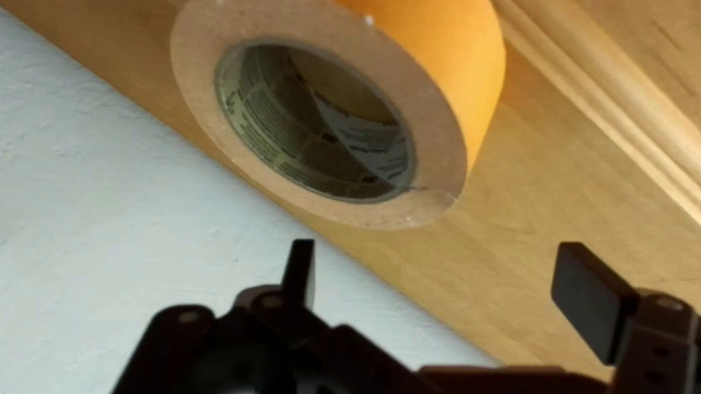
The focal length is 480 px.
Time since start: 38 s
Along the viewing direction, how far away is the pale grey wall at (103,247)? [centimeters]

32.5 cm

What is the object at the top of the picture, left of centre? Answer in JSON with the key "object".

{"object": "roll of tape"}

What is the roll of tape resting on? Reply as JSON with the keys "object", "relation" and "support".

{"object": "roll of tape", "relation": "on", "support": "wooden surface"}

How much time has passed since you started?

38 seconds

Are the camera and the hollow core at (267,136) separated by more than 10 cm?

yep

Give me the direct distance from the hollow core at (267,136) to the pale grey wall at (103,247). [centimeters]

18.1 cm

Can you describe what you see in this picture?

A roll of orange-yellow tape sits on a wooden surface beside a pale, whitish area, with the black fingers of my gripper in the foreground.

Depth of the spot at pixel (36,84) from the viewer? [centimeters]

31.8 cm

